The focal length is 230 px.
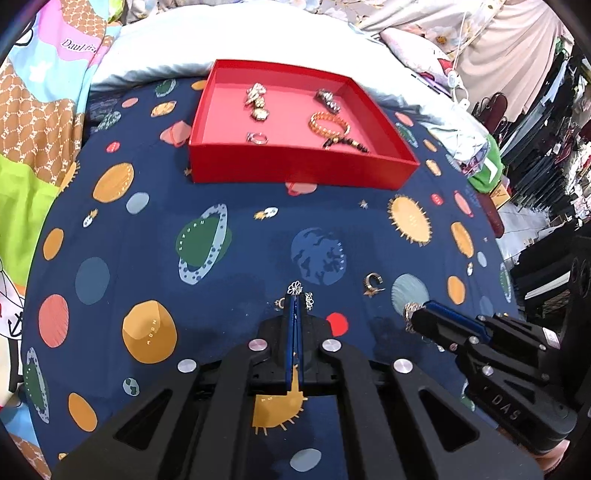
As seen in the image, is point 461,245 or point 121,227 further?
point 461,245

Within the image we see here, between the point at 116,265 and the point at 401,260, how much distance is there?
26.6cm

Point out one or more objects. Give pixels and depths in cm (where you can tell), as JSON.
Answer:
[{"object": "bed", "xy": [228, 296], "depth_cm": 16.2}, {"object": "gold ear cuff", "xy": [372, 282], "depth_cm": 19.9}, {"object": "silver flower earring", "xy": [296, 288]}, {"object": "red box", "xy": [295, 168], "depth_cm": 20.6}]

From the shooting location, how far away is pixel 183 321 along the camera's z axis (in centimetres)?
14.4

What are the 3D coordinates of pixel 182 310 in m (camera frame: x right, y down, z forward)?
(-0.083, 0.051, 0.148)

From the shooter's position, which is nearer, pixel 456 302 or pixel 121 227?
pixel 121 227

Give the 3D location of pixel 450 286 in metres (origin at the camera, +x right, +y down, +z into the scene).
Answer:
(0.181, 0.054, 0.221)

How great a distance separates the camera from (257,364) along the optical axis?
72mm

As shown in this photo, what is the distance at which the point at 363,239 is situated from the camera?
217 millimetres

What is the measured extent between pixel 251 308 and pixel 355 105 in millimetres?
352

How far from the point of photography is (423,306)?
5.64 inches

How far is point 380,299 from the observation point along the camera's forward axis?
19.3cm

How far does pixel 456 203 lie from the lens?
30.6 centimetres

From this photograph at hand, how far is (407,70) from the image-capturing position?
654mm

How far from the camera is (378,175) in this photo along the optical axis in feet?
0.767

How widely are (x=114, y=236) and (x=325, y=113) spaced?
1.027ft

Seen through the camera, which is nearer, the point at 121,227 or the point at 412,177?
the point at 121,227

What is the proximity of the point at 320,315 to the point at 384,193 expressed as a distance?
167 millimetres
